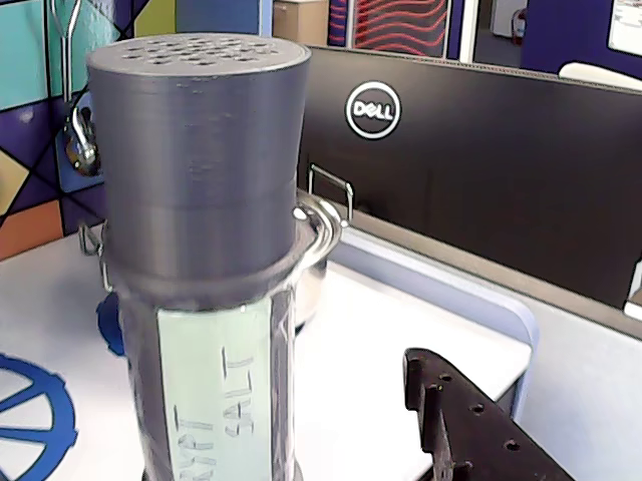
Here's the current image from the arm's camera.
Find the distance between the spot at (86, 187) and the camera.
338 mm
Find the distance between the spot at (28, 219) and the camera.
319 mm
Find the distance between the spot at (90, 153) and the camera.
318 mm
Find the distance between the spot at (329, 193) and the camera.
654 mm
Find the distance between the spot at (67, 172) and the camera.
327 mm
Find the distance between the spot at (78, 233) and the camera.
343 mm
